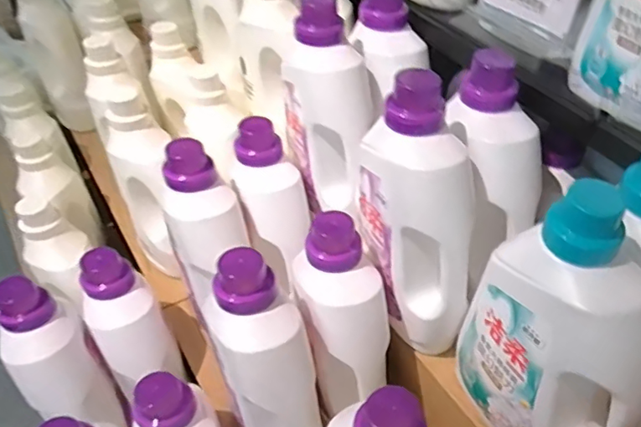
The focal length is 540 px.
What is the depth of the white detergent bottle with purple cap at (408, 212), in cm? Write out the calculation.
Edge pixels: (417, 69), (417, 351)
Physical size ≈ 33.7 cm
Size in pixels = 351 − 69 = 282 px
Depth = focal length × physical size / size in pixels = 540 × 33.7 / 282 = 64.5 cm
